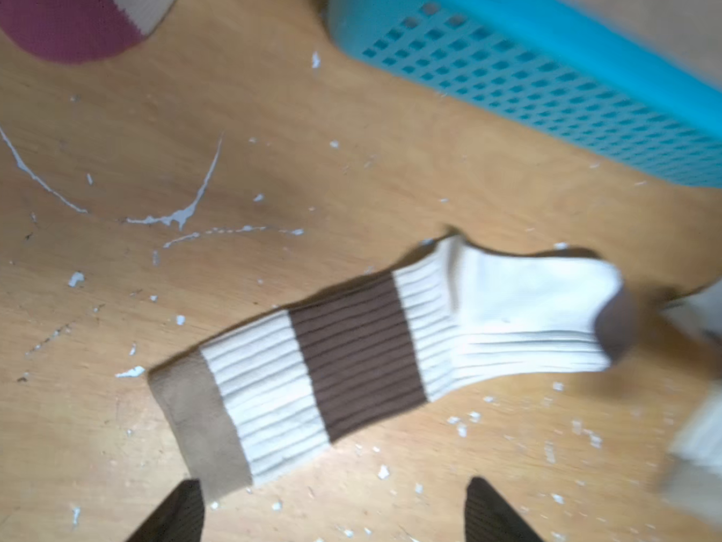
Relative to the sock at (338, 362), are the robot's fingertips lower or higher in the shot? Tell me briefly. The robot's fingertips are lower in the shot.
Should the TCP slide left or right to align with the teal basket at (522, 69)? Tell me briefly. Confirmed: right.
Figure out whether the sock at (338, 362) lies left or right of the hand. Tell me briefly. Right, that's it.
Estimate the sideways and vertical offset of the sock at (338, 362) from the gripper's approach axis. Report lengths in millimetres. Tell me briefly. It's 10 mm right and 35 mm down.
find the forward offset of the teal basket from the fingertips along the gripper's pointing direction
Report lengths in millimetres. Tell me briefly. Around 94 mm to go.
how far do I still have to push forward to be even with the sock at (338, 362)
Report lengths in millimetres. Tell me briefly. Around 97 mm forward.
